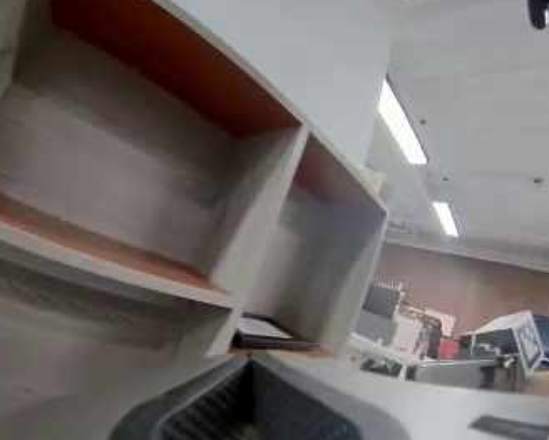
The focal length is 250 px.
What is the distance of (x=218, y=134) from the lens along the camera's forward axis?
348 millimetres

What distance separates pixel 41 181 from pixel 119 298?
0.553 ft

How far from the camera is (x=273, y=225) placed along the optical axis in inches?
10.32

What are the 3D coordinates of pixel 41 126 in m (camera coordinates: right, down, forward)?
(-0.248, -0.107, 0.197)

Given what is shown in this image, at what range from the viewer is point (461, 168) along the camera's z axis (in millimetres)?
2623

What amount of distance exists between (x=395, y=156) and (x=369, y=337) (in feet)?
6.28

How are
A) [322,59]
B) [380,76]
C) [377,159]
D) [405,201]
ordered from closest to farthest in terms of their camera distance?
1. [322,59]
2. [380,76]
3. [377,159]
4. [405,201]

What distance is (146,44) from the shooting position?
208 mm

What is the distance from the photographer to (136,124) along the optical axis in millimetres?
271

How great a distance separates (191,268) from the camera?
302mm

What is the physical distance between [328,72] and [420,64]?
1.80 metres

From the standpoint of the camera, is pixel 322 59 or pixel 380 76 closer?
pixel 322 59

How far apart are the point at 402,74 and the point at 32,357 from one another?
2553 mm

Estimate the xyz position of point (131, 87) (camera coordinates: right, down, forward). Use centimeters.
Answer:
(-17.0, -16.5, 25.9)

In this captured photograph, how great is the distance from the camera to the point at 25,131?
0.609ft

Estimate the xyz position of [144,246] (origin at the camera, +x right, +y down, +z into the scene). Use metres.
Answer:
(-0.164, 0.034, 0.292)

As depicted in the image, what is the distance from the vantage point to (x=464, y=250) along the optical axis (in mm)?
3901

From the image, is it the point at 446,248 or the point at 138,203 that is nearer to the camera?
the point at 138,203

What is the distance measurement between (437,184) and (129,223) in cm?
374.2

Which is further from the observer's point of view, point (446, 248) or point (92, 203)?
point (446, 248)

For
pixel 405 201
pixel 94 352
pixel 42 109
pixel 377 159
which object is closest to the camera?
pixel 42 109

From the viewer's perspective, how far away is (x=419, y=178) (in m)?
2.97

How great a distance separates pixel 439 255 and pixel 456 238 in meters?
0.42
